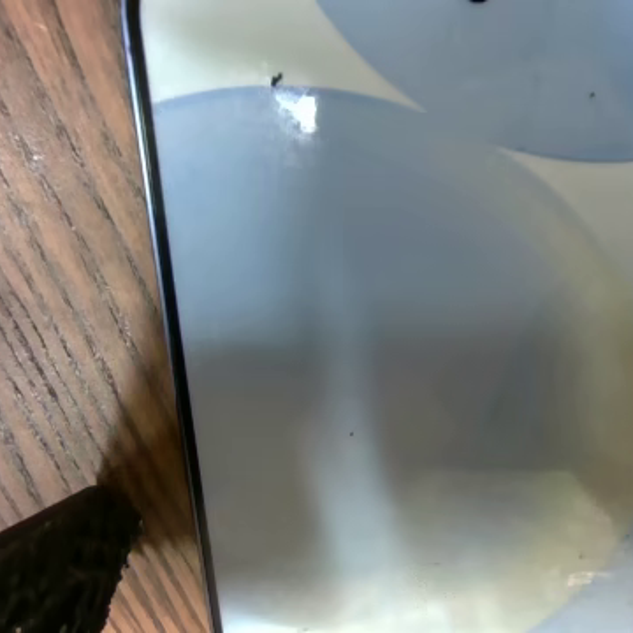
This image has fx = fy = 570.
Need the left-right offset of the phone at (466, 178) wrt the fingertips.
right by 0.9 centimeters

Looking at the wrist camera feed, what's the up/down separation between the phone and the gripper's pointing line?
up by 5.6 centimeters

